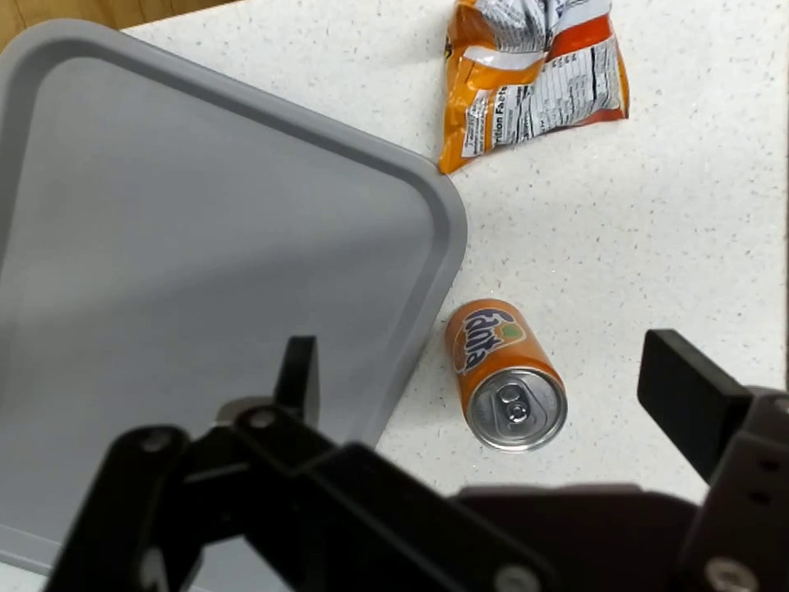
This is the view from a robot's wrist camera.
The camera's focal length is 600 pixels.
> I need to know which of the orange soda can and the gray tray is farther from the camera. Answer in a sentence.
The gray tray is the more distant one.
> 30 mm wide hole, the orange soda can pass or not
no
